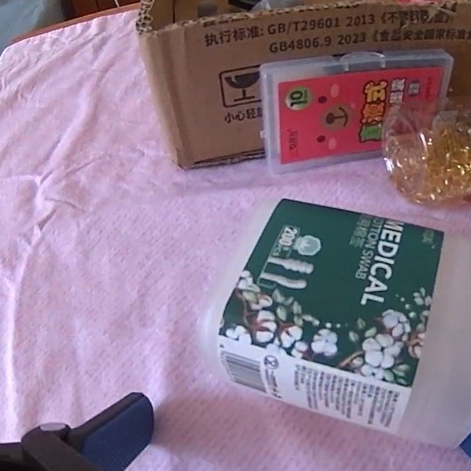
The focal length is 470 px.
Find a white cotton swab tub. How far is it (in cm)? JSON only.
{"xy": [360, 315], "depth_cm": 12.4}
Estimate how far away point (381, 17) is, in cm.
17.2
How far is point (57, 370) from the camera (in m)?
0.16
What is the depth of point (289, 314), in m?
0.12
